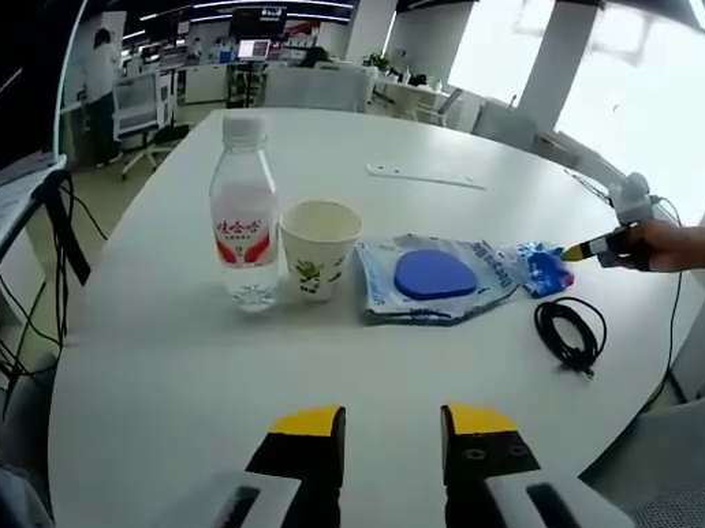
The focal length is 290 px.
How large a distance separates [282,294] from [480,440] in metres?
0.24

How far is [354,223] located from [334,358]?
124 mm

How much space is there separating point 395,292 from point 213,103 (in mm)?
5609

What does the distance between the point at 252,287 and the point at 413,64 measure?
20.293ft

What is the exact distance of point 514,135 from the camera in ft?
6.20

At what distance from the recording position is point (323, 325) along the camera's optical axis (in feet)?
0.87

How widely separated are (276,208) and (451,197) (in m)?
0.42

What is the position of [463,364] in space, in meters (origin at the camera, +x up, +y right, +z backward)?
(-0.096, 0.105, -0.248)

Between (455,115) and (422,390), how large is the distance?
4.08 m

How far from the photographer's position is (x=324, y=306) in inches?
11.12

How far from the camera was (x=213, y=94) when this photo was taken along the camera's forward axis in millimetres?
4156

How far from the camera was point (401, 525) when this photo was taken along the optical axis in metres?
0.14

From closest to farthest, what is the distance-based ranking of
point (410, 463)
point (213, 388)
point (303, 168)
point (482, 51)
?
point (410, 463) < point (213, 388) < point (303, 168) < point (482, 51)

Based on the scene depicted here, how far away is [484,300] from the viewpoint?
308mm

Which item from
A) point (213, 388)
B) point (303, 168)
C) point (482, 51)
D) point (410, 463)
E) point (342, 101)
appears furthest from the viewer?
point (482, 51)

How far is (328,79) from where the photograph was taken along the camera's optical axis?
102.1cm

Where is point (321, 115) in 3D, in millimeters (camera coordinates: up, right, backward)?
(516, -121, -907)

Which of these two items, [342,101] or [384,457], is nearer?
[384,457]

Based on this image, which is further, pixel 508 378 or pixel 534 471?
pixel 508 378

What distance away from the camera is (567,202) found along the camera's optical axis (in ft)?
2.44

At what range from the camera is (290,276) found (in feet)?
0.92

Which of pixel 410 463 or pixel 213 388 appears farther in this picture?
pixel 213 388

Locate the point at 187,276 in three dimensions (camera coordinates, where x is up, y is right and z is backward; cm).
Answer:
(-1.1, -18.4, -28.3)
